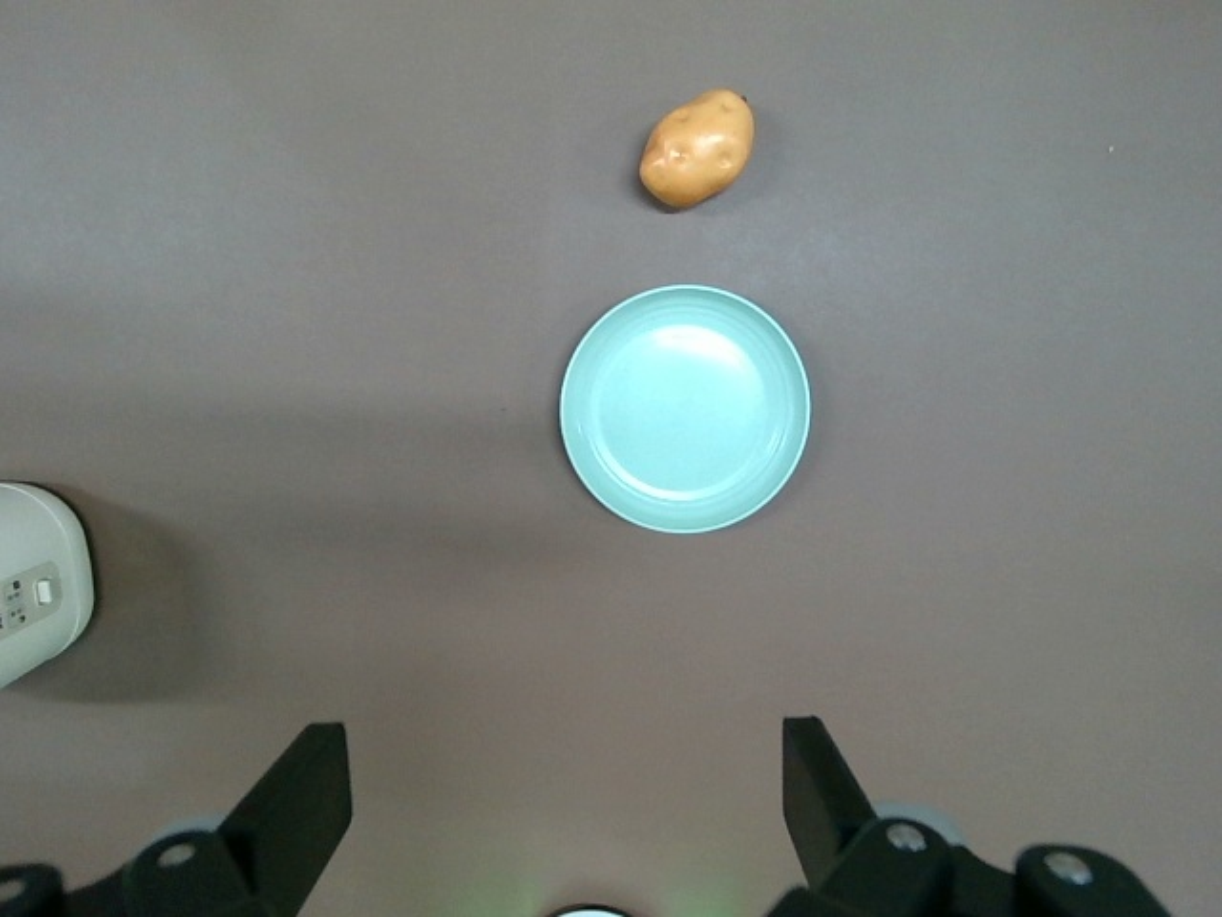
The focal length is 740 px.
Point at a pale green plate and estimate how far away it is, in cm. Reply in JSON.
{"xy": [684, 407], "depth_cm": 59.4}
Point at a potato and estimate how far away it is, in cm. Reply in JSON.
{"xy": [695, 149], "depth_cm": 51.8}
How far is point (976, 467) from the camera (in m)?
0.61
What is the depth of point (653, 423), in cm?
59.7
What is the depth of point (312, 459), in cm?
61.9
